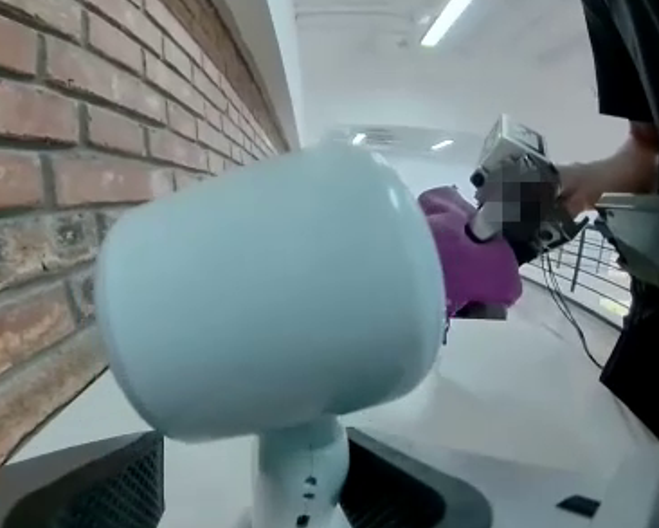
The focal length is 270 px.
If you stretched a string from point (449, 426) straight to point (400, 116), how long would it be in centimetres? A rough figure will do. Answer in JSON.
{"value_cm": 427}
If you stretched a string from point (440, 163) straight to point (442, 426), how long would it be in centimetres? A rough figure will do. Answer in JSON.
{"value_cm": 470}
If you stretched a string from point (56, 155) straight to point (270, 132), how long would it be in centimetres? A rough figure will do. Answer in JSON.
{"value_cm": 147}
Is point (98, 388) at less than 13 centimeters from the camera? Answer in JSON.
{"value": false}
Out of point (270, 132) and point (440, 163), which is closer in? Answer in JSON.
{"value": "point (270, 132)"}
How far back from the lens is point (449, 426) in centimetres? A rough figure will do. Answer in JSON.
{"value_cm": 22}
